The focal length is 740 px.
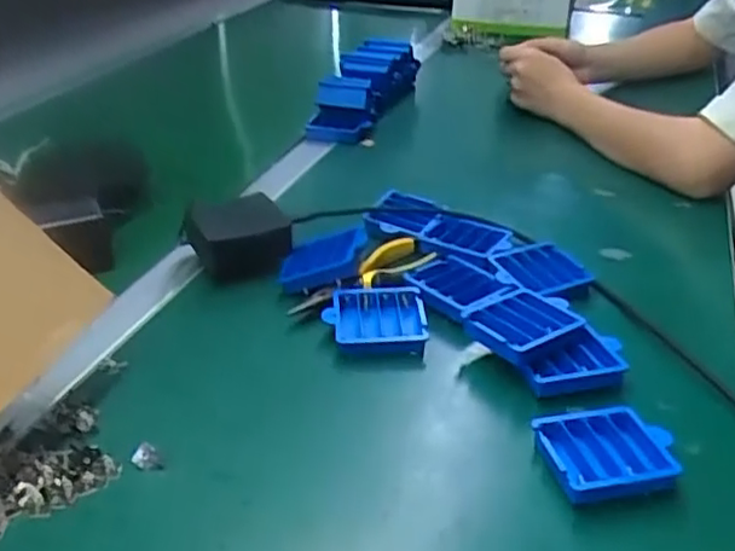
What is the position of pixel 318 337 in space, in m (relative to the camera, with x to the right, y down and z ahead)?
(-0.038, 0.048, 0.573)

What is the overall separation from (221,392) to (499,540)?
0.709 ft

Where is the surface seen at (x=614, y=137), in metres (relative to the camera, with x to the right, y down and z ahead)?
(0.292, -0.163, 0.873)

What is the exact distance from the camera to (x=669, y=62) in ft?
3.760

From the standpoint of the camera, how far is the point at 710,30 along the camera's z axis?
107.7 centimetres

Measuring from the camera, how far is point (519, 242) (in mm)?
688

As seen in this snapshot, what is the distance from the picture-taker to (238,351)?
0.564m

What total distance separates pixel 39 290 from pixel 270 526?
0.220m

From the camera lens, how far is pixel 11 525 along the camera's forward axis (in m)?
0.429

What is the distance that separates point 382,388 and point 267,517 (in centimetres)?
14.1

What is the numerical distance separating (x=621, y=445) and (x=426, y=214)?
12.87 inches

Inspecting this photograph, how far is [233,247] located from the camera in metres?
0.641

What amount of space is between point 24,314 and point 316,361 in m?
0.205

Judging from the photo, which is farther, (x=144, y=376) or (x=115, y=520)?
(x=144, y=376)

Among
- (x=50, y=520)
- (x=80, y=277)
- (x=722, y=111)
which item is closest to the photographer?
(x=50, y=520)

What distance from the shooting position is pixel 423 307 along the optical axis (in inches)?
23.69

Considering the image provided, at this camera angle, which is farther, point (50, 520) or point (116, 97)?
point (116, 97)

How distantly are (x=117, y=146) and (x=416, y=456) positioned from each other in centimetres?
143.0

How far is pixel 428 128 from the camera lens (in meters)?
1.014

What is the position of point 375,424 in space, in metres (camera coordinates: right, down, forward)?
(0.005, 0.102, 0.504)

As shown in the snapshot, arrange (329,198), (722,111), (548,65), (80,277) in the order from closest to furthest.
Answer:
(80,277) < (722,111) < (548,65) < (329,198)

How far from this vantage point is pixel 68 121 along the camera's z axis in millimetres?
1673

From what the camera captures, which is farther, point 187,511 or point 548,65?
point 548,65
